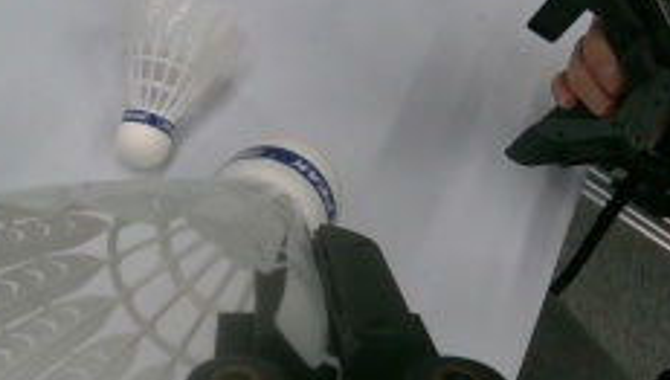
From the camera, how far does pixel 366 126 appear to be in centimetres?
37.0

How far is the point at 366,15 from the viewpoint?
16.21 inches

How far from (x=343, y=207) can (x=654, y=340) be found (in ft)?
4.063

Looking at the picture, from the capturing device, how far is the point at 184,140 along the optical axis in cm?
32.0

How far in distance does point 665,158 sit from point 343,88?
0.168m

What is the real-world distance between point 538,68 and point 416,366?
0.406 m

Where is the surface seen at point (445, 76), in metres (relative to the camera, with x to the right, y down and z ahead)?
(0.067, -0.070, 0.412)

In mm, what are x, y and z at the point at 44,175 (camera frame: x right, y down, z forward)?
(-136, -7, 282)

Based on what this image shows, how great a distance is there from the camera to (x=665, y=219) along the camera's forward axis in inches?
60.41

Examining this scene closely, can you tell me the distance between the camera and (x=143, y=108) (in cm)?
28.8

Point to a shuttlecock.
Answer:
[114,274]

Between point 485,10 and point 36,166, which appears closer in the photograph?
point 36,166

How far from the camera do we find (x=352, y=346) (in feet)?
0.264

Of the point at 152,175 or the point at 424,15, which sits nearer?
the point at 152,175

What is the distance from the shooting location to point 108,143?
11.89 inches

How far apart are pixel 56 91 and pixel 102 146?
3.8 centimetres

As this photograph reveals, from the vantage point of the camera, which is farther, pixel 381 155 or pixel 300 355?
pixel 381 155

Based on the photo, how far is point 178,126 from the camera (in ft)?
1.058
